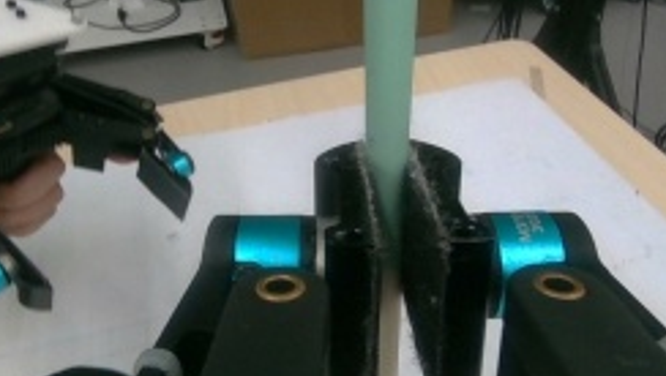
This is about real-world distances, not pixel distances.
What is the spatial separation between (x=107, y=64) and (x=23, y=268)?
1878mm

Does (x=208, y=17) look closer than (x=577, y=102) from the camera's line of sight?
No

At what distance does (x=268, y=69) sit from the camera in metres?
1.890

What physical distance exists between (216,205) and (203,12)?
68.20 inches

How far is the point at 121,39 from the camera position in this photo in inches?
76.06

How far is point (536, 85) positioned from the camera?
626 mm

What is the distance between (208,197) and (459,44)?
5.423ft

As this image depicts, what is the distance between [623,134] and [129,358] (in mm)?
464

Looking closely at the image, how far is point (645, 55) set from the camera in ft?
6.170

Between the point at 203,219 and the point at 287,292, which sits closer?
the point at 287,292

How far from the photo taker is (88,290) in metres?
0.420

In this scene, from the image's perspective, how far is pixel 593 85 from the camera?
1.401m

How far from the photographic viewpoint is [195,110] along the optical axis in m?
0.620

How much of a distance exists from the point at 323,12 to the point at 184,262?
5.218ft

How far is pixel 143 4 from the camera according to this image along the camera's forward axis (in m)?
2.094

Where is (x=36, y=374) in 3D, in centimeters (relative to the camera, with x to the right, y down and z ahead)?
(-18.6, 11.7, 37.0)

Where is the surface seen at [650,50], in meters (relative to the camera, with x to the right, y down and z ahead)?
(1.024, -0.446, 1.909)

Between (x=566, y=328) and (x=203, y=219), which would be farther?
(x=203, y=219)

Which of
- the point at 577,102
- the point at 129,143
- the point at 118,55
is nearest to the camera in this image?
the point at 129,143

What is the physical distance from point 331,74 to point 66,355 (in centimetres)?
40.2

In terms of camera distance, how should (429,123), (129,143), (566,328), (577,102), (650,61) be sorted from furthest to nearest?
1. (650,61)
2. (577,102)
3. (429,123)
4. (129,143)
5. (566,328)

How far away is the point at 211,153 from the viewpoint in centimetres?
53.5

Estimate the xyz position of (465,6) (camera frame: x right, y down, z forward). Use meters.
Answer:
(0.488, -0.673, 2.182)
